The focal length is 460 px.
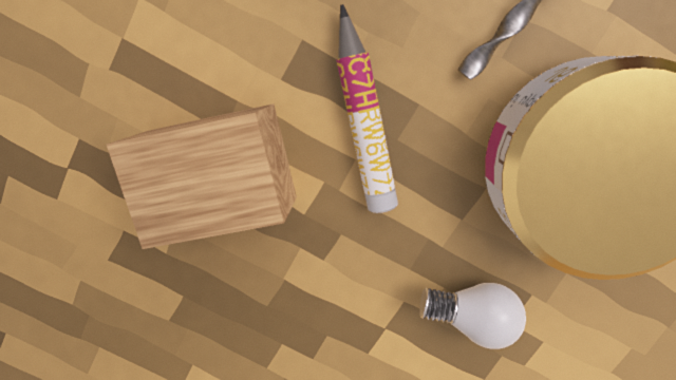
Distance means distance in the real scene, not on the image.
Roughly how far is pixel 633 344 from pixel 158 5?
0.876 feet

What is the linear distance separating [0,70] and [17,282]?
0.343ft

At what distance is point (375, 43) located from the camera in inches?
7.62

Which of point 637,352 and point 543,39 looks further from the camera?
point 637,352

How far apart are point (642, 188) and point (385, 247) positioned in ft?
0.34

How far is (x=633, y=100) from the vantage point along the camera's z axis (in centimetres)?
16.1

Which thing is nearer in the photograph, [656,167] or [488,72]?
[656,167]

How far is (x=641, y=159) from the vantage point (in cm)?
16.6

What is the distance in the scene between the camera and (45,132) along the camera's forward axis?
8.35 inches

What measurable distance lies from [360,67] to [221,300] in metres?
0.13

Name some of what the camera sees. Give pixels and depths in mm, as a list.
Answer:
- bulb (479, 312): 198 mm
- can (590, 166): 167 mm
- block (205, 176): 176 mm
- marker (364, 118): 189 mm

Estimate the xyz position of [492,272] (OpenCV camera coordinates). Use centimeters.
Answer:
(7.3, 3.9, 21.8)

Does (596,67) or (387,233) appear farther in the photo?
(387,233)

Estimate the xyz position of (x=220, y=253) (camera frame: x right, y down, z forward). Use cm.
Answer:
(-5.7, 3.1, 22.4)

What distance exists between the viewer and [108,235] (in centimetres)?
22.5

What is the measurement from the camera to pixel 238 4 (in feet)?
0.63

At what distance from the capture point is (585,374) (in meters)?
0.23

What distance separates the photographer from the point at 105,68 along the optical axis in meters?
0.20
